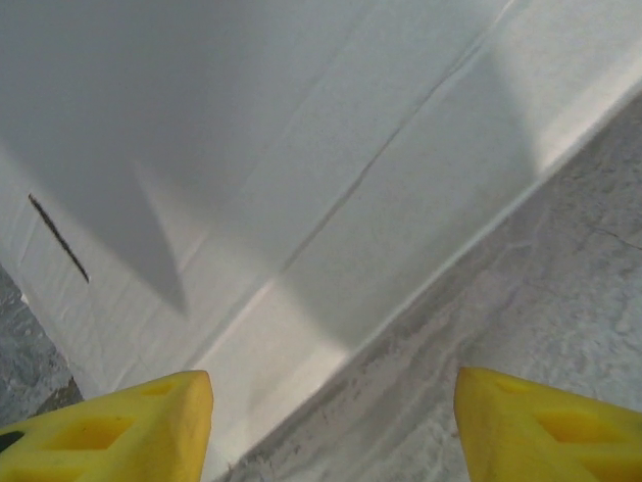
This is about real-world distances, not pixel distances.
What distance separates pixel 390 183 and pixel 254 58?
0.270 ft

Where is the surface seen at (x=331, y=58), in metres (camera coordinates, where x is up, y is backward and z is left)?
(0.074, -0.163, -0.004)

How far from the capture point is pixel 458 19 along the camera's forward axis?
153 millimetres

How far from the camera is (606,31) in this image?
139 mm

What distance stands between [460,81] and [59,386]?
0.199 metres

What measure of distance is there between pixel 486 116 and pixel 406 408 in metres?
0.105

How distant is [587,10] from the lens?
5.57 inches

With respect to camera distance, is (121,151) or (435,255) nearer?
(435,255)

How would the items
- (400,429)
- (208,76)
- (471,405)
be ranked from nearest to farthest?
(471,405) → (400,429) → (208,76)

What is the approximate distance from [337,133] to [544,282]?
90mm

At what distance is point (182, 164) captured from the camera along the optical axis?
0.557ft

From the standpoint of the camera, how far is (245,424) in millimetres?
142

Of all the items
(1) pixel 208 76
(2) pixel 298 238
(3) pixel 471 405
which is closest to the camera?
(3) pixel 471 405

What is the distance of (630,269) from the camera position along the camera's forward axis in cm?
12.3

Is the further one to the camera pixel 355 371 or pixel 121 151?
pixel 121 151

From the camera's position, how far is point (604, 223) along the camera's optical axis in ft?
0.417

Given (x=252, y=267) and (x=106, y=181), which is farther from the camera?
(x=106, y=181)

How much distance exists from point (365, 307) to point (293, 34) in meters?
0.118

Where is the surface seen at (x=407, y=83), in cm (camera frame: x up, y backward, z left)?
(6.0, -15.3, -3.3)

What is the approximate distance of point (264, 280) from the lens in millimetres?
151

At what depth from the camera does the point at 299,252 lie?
0.150 m

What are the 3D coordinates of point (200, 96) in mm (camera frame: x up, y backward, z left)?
(63, -174, 52)

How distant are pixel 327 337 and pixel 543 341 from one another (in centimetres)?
7.0
